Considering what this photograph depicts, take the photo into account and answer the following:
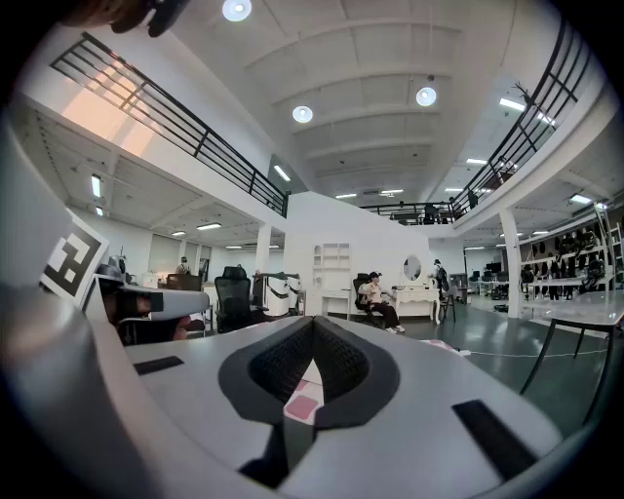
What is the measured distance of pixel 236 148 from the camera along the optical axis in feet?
9.984

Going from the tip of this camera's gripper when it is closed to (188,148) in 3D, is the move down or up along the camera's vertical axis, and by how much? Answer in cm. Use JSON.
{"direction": "up", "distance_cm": 186.3}

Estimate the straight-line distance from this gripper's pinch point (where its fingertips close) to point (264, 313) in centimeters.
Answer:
299.6

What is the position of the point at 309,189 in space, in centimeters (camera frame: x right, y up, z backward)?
(-18.5, 257.5, -662.3)

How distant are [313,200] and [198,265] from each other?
21.690ft

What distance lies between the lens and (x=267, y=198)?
14.526 feet

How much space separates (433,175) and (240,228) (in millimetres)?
7775

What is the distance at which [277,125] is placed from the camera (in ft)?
13.118

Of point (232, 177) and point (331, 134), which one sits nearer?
point (232, 177)

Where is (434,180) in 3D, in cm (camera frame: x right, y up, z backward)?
(502.9, 268.7, -490.1)

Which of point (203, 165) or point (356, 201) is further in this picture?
point (356, 201)

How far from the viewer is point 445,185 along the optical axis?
5.149 metres

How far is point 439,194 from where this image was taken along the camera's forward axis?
578.8 centimetres

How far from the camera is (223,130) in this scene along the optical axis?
8.628 feet

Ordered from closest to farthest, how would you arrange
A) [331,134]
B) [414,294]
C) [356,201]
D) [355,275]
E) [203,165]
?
[203,165], [414,294], [355,275], [331,134], [356,201]

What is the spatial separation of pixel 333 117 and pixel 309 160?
7.231 feet

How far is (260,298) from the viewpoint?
271.4cm

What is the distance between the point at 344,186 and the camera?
294.18 inches

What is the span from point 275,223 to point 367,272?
2.717m

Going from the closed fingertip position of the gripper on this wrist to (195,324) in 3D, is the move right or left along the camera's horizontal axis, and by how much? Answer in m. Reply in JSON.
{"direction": "left", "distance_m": 1.349}

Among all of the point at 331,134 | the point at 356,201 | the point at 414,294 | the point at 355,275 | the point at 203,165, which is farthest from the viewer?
the point at 356,201

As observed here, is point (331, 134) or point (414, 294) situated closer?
point (414, 294)

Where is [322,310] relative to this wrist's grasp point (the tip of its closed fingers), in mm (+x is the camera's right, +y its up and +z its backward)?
(199, -1398, -3036)

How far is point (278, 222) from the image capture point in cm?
416.6

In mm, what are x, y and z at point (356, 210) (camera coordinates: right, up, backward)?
(1114, 918, -3735)

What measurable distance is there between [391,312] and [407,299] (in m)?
0.584

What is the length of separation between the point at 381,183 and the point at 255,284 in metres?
7.232
